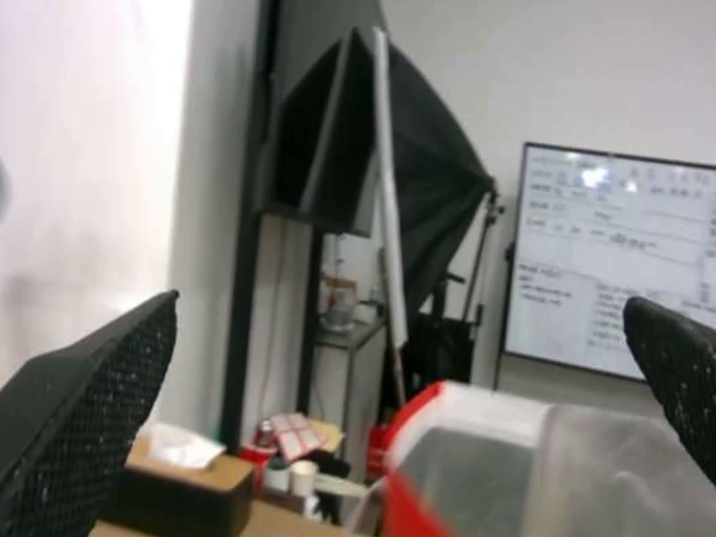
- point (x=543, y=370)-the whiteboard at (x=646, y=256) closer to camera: whiteboard at (x=646, y=256)
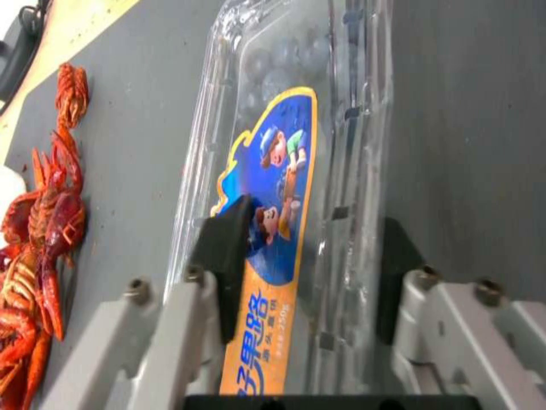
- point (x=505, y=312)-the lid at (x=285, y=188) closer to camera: point (x=505, y=312)
